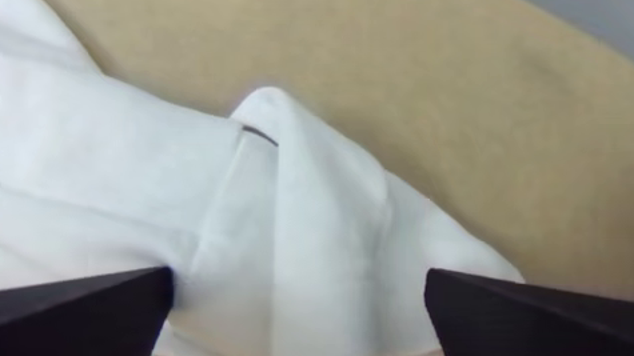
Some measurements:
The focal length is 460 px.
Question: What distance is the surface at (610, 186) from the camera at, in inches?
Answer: 7.0 inches

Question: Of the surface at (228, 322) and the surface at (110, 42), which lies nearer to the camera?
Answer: the surface at (228, 322)

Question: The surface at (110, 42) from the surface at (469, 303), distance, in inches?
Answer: 6.7 inches

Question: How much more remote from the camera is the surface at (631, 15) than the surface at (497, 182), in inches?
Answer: 4.6 inches

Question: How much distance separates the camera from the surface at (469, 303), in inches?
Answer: 3.5 inches

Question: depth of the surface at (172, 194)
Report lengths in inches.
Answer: 5.1 inches

